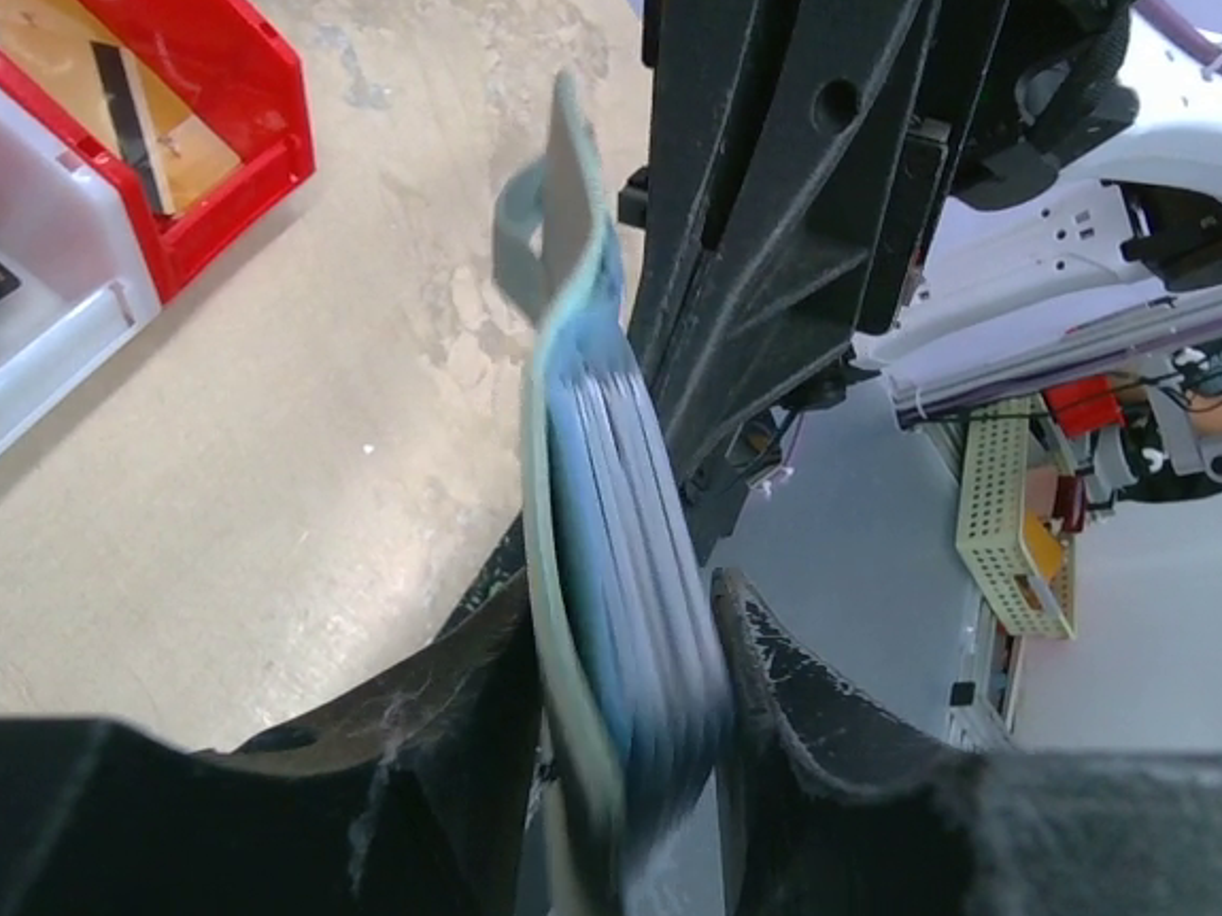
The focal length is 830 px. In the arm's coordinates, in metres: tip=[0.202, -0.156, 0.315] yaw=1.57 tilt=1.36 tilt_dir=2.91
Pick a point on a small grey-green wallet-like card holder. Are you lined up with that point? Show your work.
Small grey-green wallet-like card holder: at (630, 651)
Going straight down, the gripper lands at: (117, 717)
Offset right in the picture ≈ -0.023 m (measured in the arm's xy plane; from this camera angle, the point appears right of the landing spot)
Offset up in the picture ≈ -0.017 m (measured in the arm's xy plane; from this camera angle, the point appears above the landing spot)
Picture right, in the arm's axes = (cos(yaw), sin(yaw)) = (cos(1.57), sin(1.57)) = (0.001, 1.000)
Picture up, in the arm's axes = (-sin(yaw), cos(yaw)) = (-1.000, 0.001)
Move = offset right × picture right + offset up × picture up = -0.023 × (0.001, 1.000) + (-0.017) × (-1.000, 0.001) = (0.017, -0.023) m
Target = tip + move = (0.202, -0.156) + (0.017, -0.023) = (0.219, -0.179) m
Length of the move = √(0.017² + (-0.023)²) = 0.029 m
Lined up (within 0.02 m)? 0.029 ≥ 0.02, so no
